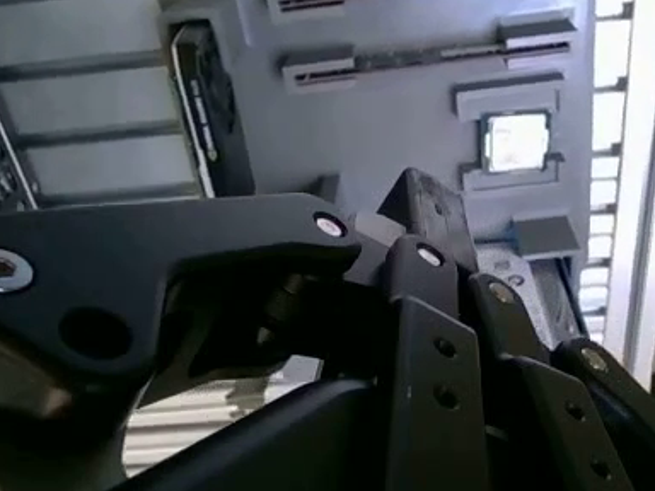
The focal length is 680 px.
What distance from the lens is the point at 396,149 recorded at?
372 millimetres

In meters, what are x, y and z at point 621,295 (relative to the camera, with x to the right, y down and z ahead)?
(0.193, 0.033, 0.426)

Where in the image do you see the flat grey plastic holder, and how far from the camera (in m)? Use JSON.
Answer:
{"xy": [401, 77], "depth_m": 0.350}

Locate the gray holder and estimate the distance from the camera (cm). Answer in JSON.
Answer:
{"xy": [365, 130], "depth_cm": 36.7}

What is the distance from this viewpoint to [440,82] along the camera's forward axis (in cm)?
35.0

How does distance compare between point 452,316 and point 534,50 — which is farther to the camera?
point 534,50

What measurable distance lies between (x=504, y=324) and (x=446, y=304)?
1.0 centimetres

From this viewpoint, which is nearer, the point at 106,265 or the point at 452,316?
the point at 106,265

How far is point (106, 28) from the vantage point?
0.357 meters

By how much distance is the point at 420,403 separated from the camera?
7.9cm

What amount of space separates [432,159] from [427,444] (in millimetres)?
312

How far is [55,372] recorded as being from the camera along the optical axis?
67mm

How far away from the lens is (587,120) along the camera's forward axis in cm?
35.4

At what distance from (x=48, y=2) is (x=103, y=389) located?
33.6 cm

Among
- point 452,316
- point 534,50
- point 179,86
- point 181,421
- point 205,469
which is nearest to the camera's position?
point 205,469

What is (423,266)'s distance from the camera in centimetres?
11.5

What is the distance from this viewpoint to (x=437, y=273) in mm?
115

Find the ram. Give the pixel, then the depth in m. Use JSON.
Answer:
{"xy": [425, 53], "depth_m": 0.339}

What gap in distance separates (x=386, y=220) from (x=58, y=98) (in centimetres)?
30.3

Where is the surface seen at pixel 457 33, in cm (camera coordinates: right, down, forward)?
(6.6, -10.8, 33.5)
